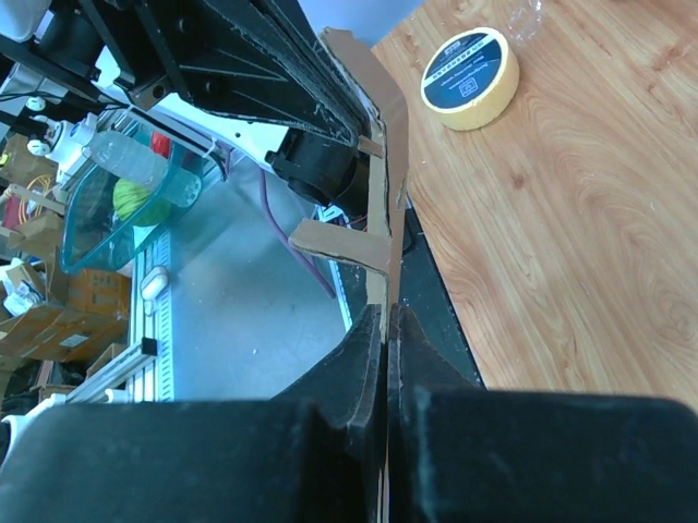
(1) nearer the camera? the surface at column 411, row 162 or the surface at column 252, row 330
Solution: The surface at column 411, row 162
(2) What's the z-distance of the surface at column 479, row 321 from the camera?
Solution: 44.3 centimetres
(3) How far away does the surface at column 52, row 361 sit from the point where this was shot?
Solution: 275.9 centimetres
(4) please estimate depth for the surface at column 661, row 35
Solution: 40.9 centimetres
(5) Work out which of the surface at column 85, row 210 and the surface at column 401, row 283 is closer to the camera.
Solution: The surface at column 401, row 283
(6) Distance between the surface at column 401, row 283 and the surface at column 479, row 321 please
Solution: 10.4 centimetres
